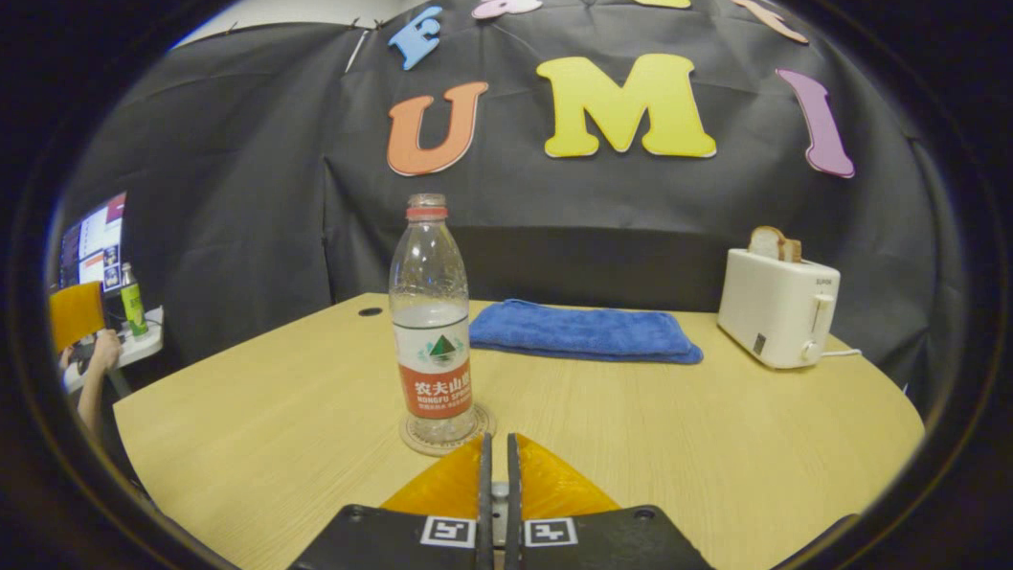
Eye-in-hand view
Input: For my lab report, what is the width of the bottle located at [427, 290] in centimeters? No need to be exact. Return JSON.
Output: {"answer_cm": 6}
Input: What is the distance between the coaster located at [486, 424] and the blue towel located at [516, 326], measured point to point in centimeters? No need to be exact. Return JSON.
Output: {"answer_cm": 23}
